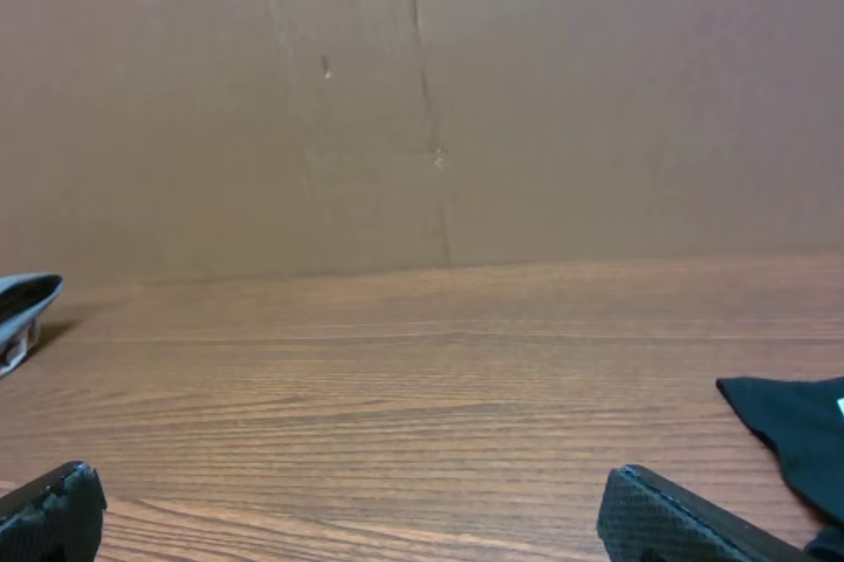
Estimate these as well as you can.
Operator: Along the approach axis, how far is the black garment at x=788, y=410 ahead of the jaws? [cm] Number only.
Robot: 20.1
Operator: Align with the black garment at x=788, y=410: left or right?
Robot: right
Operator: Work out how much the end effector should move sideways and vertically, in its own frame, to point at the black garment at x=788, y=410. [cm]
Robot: right by 27.0 and down by 13.1
